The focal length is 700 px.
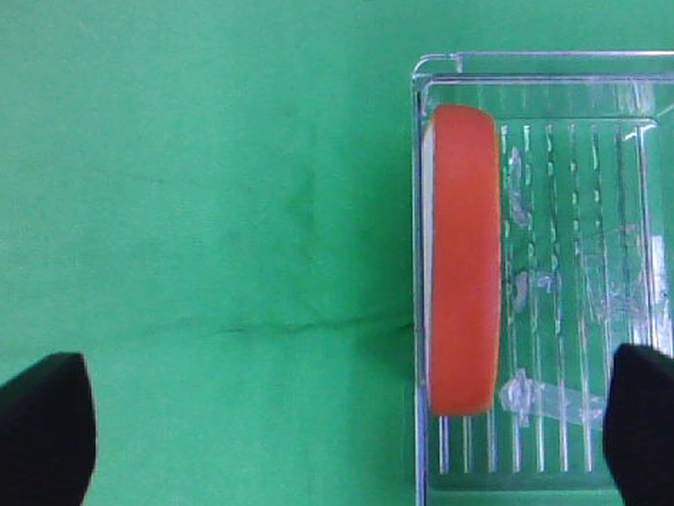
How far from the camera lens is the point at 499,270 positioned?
20.8 cm

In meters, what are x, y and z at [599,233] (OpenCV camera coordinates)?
(0.127, -0.009, 0.341)

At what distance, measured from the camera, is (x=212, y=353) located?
0.34m

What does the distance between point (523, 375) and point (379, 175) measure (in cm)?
11.7

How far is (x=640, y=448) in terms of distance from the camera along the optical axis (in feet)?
0.36

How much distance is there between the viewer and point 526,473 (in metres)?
0.33

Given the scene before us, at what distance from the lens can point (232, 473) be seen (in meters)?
0.33

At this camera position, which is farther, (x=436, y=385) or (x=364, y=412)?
(x=364, y=412)

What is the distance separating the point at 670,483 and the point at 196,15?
0.32m

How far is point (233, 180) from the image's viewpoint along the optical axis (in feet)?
1.12

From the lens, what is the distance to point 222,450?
331 mm

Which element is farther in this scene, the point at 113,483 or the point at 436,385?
the point at 113,483

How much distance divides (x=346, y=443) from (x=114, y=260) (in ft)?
0.46

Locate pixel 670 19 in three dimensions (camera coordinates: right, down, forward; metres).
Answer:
(0.169, -0.118, 0.352)

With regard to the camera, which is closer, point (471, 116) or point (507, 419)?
point (471, 116)

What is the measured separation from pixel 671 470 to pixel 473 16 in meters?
0.29

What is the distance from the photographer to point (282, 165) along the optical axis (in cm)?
34.3

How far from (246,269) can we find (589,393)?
17.2 centimetres

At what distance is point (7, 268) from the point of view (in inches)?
13.30

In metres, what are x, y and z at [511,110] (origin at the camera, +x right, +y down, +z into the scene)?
(0.086, -0.070, 0.342)

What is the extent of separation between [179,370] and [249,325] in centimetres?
3.8
